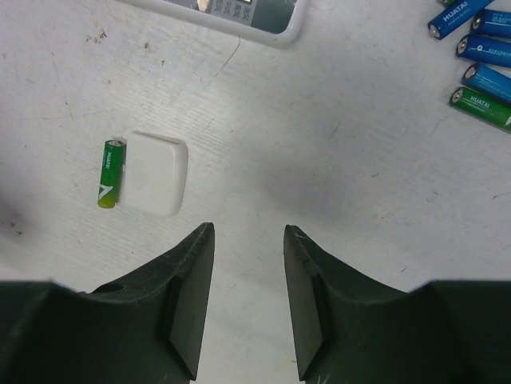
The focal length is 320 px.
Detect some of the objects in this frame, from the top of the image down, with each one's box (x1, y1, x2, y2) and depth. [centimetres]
blue battery: [428, 0, 493, 40], 13.7 cm
blue battery: [471, 10, 511, 38], 13.7 cm
blue battery: [457, 34, 511, 67], 14.2 cm
blue battery: [461, 63, 511, 103], 14.7 cm
green battery: [450, 87, 511, 133], 15.3 cm
white plastic square: [119, 131, 188, 216], 18.8 cm
green battery: [97, 140, 126, 209], 18.0 cm

